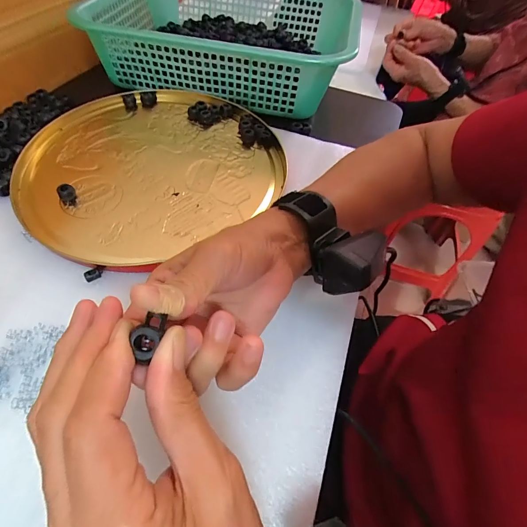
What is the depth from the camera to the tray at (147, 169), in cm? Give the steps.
Edge pixels: (29, 234), (255, 115)
Real size across the line of sight ≈ 30.1 cm
Size in the image = sqrt((255 - 29)^2 + (234 - 115)^2) = 255 px
Focal length ≈ 330 px
Distance from the camera = focal length * real size / size in the image = 330 * 30.1 / 255 = 39.0 cm
